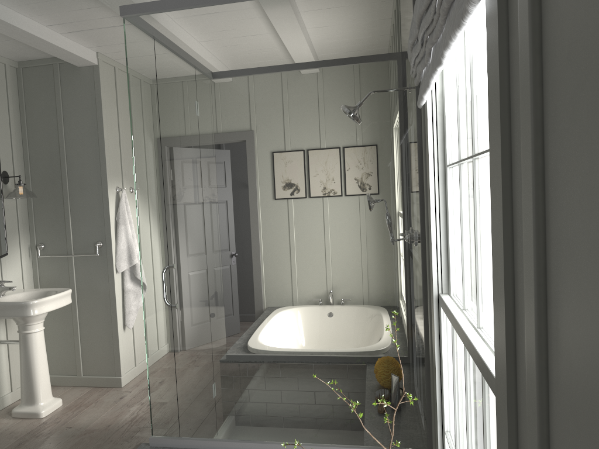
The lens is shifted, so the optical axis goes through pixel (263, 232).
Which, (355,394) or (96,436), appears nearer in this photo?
(355,394)

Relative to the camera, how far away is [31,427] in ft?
12.0

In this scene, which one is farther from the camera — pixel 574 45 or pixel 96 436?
pixel 96 436

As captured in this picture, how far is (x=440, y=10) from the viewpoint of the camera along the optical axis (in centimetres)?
105

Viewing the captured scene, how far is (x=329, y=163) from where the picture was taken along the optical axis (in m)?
2.05

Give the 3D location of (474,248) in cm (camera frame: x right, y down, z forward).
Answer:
(53, 4, 130)

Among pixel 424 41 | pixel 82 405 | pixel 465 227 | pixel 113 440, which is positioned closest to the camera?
pixel 424 41

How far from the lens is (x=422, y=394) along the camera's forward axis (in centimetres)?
204

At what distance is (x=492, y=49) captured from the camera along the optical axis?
777 millimetres

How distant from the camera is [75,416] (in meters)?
3.81

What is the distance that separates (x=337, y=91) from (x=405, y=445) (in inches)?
56.4

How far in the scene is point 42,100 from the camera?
433 cm

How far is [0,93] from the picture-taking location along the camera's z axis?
4.15 metres

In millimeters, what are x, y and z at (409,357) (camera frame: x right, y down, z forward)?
(574, 492, 2036)

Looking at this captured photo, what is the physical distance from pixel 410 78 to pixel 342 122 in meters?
0.30

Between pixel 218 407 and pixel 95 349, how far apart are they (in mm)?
2521

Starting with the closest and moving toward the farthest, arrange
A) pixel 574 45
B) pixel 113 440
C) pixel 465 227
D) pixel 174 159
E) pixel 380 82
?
1. pixel 574 45
2. pixel 465 227
3. pixel 380 82
4. pixel 174 159
5. pixel 113 440

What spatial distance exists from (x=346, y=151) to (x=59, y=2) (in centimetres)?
220

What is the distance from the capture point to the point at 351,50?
1997 millimetres

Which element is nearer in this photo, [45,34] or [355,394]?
[355,394]

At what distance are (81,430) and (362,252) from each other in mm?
2585

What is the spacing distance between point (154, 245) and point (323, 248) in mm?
726

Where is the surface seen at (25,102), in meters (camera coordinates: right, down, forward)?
(-2.01, -1.10, 4.37)
